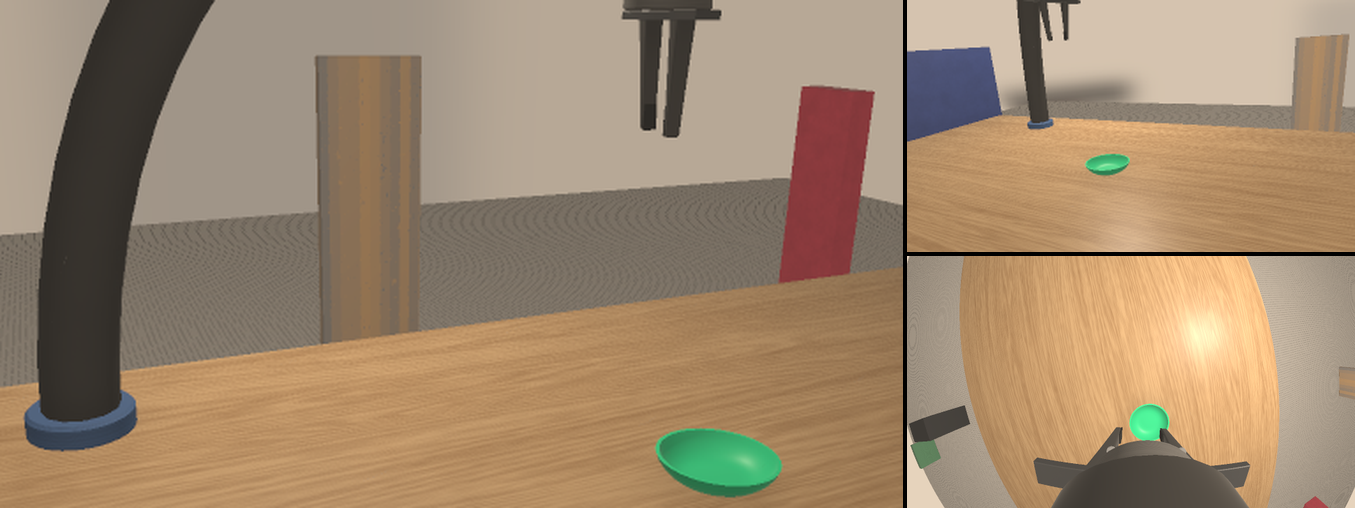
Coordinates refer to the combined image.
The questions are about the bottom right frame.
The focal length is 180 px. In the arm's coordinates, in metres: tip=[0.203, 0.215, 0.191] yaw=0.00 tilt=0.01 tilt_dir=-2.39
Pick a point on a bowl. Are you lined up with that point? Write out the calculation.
Bowl: pixel (1148, 422)
Where the gripper would land: (1139, 388)
Gap right in the picture ≈ 0.026 m
Gap up in the picture ≈ -0.085 m
Picture right, in the arm's axes = (cos(yaw), sin(yaw)) = (cos(0.00), sin(0.00)) = (1.000, 0.000)
Picture up, in the arm's axes = (-sin(yaw), cos(yaw)) = (0.000, 1.000)
Move = gap right * picture right + gap up * picture up = 0.026 * (1.000, 0.000) + (-0.085) * (0.000, 1.000) = (0.026, -0.085) m
Goal = tip + move = (0.203, 0.215) + (0.026, -0.085) = (0.229, 0.130) m
Distance to move = sqrt(0.026^2 + (-0.085)^2) = 0.089 m
Lined up (within 0.02 m)? 0.089 >= 0.02, so no
